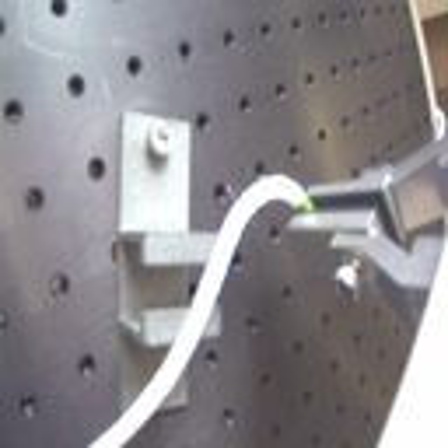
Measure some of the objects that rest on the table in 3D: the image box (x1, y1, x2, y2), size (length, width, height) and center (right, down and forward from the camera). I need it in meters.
1. grey metal bracket: [119, 112, 217, 406]; [0.080, 0.029, 0.028]; [-0.020, 0.009, 0.128] m

